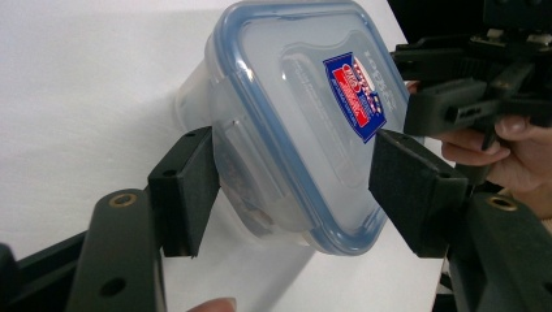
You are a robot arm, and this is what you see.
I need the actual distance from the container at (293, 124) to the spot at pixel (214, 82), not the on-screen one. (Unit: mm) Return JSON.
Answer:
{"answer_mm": 28}
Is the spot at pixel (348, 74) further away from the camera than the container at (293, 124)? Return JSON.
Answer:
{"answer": true}
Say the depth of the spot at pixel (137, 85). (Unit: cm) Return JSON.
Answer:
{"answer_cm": 11.3}
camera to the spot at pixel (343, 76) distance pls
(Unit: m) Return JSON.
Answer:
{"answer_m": 0.119}
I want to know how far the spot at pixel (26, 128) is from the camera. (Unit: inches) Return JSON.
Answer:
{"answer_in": 3.3}
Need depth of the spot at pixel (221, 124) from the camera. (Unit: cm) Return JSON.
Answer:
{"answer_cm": 8.4}
